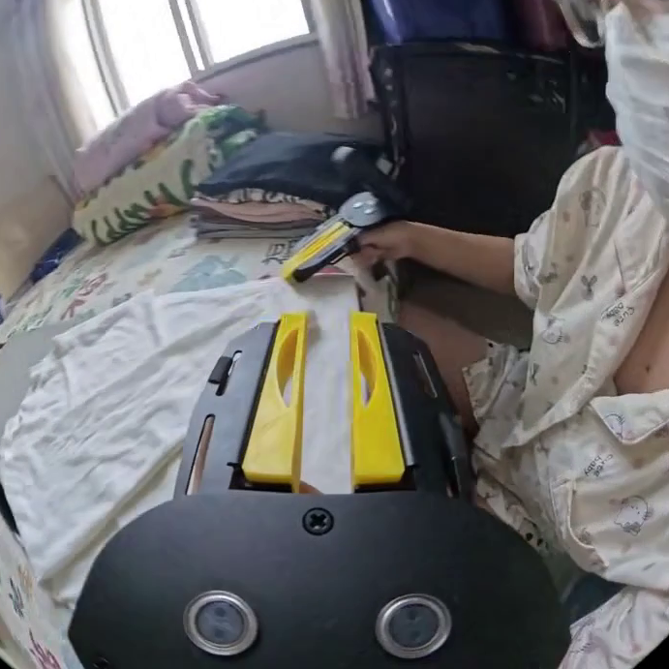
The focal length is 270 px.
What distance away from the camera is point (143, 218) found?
3.361ft

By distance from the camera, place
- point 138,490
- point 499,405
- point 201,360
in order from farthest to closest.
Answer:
point 499,405, point 201,360, point 138,490

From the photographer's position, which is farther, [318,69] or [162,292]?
[318,69]

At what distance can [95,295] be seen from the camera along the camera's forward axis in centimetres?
69.7

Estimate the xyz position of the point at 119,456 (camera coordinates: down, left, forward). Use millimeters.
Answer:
(180, 299, 290)

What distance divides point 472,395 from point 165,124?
4.981ft

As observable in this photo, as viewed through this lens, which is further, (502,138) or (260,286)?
(502,138)

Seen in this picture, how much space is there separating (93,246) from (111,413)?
1.625m

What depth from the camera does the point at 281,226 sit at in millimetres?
626

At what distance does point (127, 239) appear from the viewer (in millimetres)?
1055

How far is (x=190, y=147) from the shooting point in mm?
804

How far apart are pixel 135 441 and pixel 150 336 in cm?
21.5

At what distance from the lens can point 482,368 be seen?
0.582 meters

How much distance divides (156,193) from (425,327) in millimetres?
1185

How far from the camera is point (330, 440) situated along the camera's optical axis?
28.5cm

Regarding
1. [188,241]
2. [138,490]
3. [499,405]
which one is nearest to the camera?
[138,490]

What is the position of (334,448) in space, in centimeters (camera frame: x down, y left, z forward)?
(12.3, 0.0, 27.9)

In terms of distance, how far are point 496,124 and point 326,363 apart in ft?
3.040

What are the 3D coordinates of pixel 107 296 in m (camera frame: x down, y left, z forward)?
(-0.101, 0.708, 0.664)

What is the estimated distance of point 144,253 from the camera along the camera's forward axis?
823mm

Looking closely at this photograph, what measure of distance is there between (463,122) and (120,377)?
112.4cm

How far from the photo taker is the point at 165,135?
33.58 inches

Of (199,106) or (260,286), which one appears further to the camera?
(199,106)
